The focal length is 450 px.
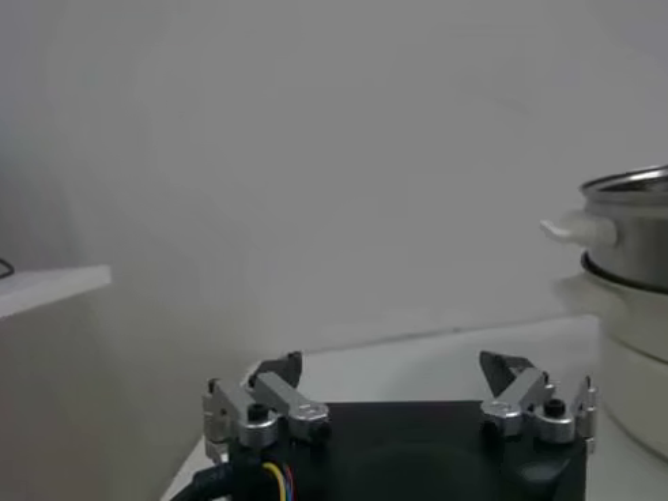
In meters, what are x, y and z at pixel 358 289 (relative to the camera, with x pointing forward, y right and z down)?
(0.711, 0.040, 0.062)

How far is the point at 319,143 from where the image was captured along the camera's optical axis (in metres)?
0.675

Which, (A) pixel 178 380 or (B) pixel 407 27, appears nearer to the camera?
(B) pixel 407 27

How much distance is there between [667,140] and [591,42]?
0.182 m

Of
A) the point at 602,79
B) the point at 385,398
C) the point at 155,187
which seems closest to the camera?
the point at 385,398

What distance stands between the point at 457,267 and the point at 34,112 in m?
0.696

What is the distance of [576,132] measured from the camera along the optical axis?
24.63 inches

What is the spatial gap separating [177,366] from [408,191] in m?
0.486

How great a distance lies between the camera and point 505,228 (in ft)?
2.179

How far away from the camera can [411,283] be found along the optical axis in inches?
27.51

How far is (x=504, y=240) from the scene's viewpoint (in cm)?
66.8

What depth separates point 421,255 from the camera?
0.688 metres

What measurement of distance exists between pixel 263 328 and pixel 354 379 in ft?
0.689

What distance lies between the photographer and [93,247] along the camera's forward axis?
75.3 centimetres

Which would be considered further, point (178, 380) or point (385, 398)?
point (178, 380)

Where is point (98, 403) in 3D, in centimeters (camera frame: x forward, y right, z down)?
(81.1, -41.2, 26.9)

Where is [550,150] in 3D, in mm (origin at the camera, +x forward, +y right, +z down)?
(634, 319, -147)

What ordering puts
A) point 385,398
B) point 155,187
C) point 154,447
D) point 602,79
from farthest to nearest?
point 154,447
point 155,187
point 602,79
point 385,398

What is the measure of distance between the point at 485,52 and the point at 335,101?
8.85 inches

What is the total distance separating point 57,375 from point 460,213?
74.0 cm

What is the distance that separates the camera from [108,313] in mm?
775

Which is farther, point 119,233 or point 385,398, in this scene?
point 119,233

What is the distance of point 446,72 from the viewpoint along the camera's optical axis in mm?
632
